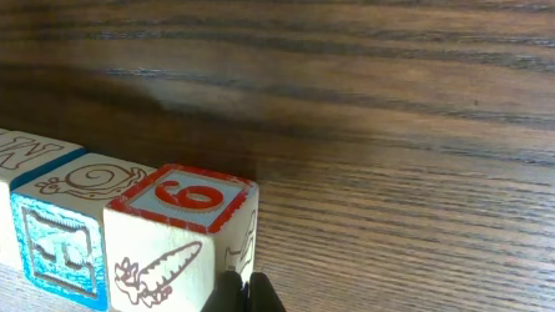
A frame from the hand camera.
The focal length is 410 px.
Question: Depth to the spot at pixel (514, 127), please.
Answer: 8.9 centimetres

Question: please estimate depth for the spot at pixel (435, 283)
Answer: 10.7 centimetres

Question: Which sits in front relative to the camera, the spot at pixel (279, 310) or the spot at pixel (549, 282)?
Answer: the spot at pixel (279, 310)

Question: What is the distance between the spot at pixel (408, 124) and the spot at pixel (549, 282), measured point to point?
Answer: 4.9 centimetres

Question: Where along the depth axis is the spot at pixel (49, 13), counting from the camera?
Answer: 11.3 centimetres

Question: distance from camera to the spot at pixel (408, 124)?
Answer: 9.5 centimetres

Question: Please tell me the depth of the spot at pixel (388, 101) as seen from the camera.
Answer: 9.5 centimetres

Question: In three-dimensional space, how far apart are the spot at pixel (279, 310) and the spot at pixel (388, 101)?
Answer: 5.2 centimetres

